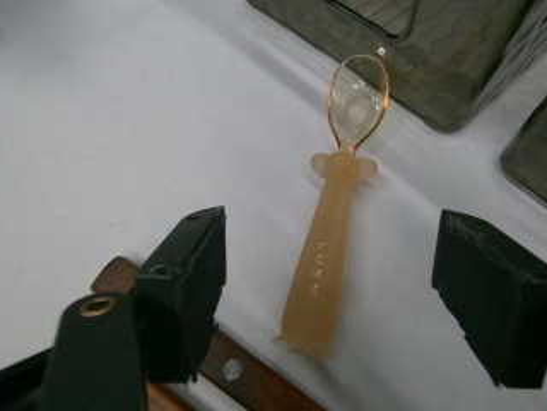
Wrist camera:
<question>What depth would a depth sensor at the camera report for the spot at pixel (188, 199)?
1: 9.4 inches 2: 6.3 inches 3: 4.2 inches</question>
<answer>2</answer>
<question>Which is closest to the camera between the spot at pixel (392, 48) and the spot at pixel (62, 136)?
1: the spot at pixel (392, 48) 2: the spot at pixel (62, 136)</question>
<answer>1</answer>
<question>Is the spot at pixel (238, 214) further back in the scene than the spot at pixel (298, 297)?
1: Yes 2: No</question>
<answer>1</answer>
<question>Is the spot at pixel (452, 199) more in the foreground than the spot at pixel (127, 154)?
1: Yes 2: No</question>
<answer>1</answer>
<question>Distance, the spot at pixel (452, 199) to the spot at pixel (392, 48)?
1: 1.2 inches 2: 2.7 inches 3: 1.8 inches</question>
<answer>2</answer>
